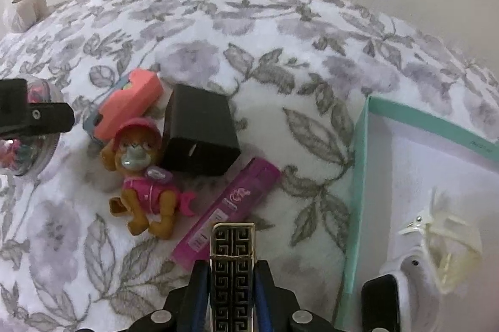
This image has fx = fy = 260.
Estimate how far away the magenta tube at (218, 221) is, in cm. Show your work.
Physical span ≈ 8.1 cm
Edge pixels: (179, 264), (271, 163)
Span in pixels = √((271 - 179)² + (264 - 163)²) = 137 px
Depth = focal length × physical span / span in pixels = 260 × 8.1 / 137 = 15.4 cm
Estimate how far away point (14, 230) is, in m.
0.173
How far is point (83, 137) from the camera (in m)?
0.198
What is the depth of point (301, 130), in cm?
17.6
